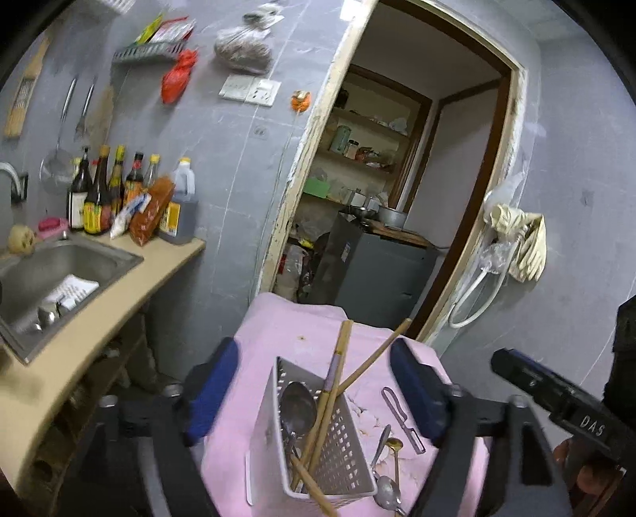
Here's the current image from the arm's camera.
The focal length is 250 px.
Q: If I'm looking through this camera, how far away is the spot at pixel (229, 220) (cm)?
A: It's 72.4 cm away.
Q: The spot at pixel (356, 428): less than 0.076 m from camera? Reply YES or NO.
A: NO
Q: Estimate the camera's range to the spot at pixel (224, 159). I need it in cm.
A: It's 64.3 cm away.
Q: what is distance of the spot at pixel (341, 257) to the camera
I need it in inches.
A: The depth is 52.2 in.
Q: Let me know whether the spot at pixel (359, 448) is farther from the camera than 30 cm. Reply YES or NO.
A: NO
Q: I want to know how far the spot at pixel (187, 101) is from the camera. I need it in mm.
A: It's about 545 mm away.
